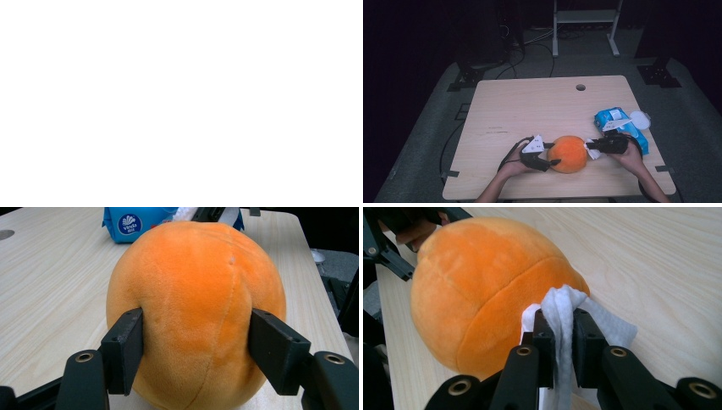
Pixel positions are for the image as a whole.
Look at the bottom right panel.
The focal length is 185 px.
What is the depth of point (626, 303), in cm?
17.0
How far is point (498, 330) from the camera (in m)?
0.095
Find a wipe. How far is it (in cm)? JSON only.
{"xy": [564, 312], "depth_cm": 8.7}
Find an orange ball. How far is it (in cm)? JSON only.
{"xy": [485, 286], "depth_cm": 11.0}
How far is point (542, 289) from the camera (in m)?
0.101
